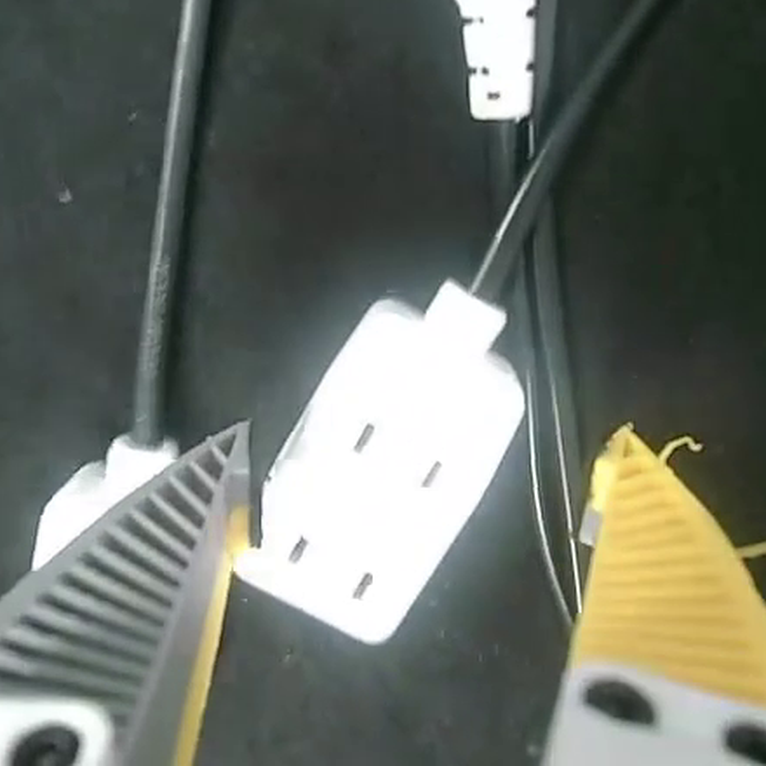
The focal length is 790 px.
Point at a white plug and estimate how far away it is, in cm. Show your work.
Pixel: (387, 462)
Edges: (304, 610), (480, 301)
Apparent size = sqrt((480 - 304)^2 + (610 - 301)^2) = 356 px
Physical size ≈ 5.4 cm
Depth = focal length * physical size / apparent size = 790 * 5.4 / 356 = 12.0 cm
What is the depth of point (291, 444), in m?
0.118
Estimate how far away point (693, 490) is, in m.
0.131
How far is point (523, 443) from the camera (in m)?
0.130
